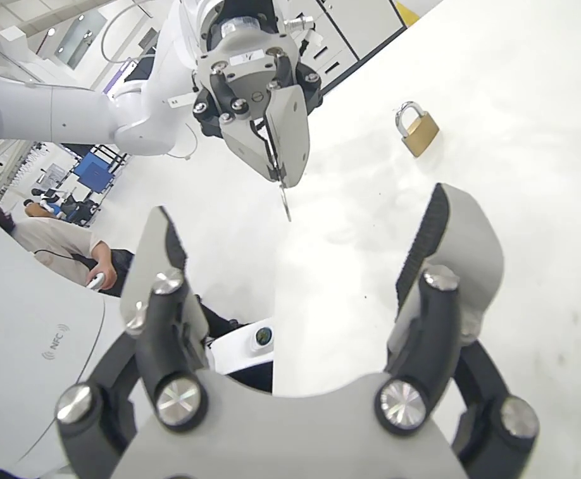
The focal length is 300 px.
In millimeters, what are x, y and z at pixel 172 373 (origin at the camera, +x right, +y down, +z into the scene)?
(-25, 29, 68)

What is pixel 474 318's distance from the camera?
78 millimetres

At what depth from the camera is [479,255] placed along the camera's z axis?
0.266ft

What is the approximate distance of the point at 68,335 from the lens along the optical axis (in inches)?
13.75

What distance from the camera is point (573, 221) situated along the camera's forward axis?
217mm

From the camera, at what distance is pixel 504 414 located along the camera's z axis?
0.232 ft

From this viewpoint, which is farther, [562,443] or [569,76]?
[569,76]

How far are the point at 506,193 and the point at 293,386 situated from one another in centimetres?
26.8

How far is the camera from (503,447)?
0.07 m

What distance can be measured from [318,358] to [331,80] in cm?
212.5

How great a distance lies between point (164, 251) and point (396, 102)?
0.45m

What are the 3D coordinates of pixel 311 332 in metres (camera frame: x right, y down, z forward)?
(0.023, 0.097, 0.339)

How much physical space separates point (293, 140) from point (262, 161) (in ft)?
0.07

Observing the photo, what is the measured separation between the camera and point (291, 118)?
0.528 feet

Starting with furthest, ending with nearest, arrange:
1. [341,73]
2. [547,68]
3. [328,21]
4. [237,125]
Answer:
1. [341,73]
2. [328,21]
3. [547,68]
4. [237,125]

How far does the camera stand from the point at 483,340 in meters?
0.23

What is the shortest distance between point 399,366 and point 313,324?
0.920ft

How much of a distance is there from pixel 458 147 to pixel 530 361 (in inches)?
8.55

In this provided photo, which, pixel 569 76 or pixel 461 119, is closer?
pixel 569 76

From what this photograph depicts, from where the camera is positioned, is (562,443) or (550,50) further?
(550,50)

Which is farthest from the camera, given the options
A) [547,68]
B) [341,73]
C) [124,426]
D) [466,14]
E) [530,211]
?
[341,73]

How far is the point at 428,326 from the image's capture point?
2.90 inches

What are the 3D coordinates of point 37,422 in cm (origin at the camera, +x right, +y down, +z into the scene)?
(-26.8, 19.7, 31.7)
